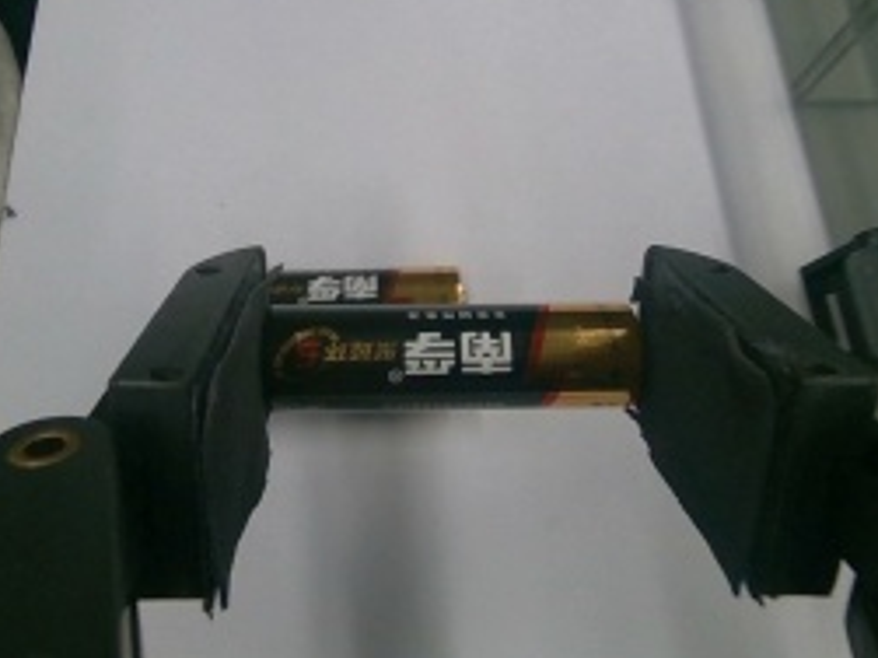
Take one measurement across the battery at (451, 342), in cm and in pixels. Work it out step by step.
Physical size ~ 1.1 cm
Endpoints: (451, 306), (451, 404)
Apparent size = 404 - 306 = 98 px
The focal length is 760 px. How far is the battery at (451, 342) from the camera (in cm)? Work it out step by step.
Depth = focal length * physical size / apparent size = 760 * 1.1 / 98 = 8.5 cm
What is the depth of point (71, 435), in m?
0.07
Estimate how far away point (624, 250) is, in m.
0.17
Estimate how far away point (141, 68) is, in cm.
18.7
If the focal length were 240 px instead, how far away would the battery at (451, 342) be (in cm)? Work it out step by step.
Depth = focal length * physical size / apparent size = 240 * 1.1 / 98 = 2.7 cm
